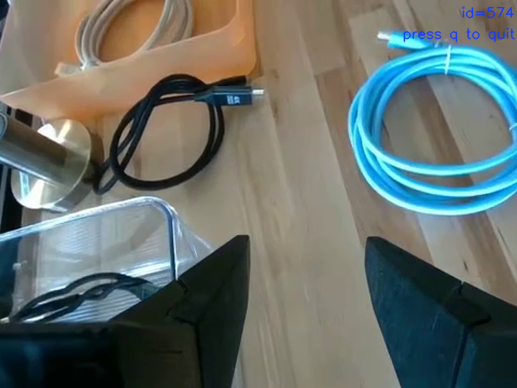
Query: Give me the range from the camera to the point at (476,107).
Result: 25.6 cm
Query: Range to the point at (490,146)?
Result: 24.3 cm
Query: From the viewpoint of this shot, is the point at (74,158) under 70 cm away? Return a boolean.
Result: true
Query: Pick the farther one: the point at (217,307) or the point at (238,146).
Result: the point at (238,146)
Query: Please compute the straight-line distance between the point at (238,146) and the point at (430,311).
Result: 26.1 cm
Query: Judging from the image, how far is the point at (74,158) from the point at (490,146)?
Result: 36.6 cm
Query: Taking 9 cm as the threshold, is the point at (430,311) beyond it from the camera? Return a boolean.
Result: false
